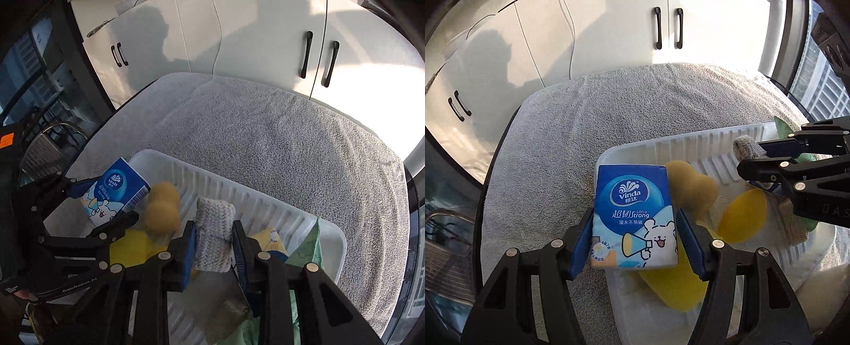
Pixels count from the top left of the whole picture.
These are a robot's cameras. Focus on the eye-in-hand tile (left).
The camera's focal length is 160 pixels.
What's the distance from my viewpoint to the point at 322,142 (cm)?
Somewhere near 21.3 centimeters.
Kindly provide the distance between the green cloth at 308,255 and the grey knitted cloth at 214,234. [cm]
roughly 7.3 centimeters
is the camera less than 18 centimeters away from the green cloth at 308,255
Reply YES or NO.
YES
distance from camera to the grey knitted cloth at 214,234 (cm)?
I'd say 11.1 centimeters.
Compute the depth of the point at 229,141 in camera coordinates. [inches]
Roughly 9.0 inches from the viewpoint.
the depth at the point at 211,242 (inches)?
4.2 inches from the camera.
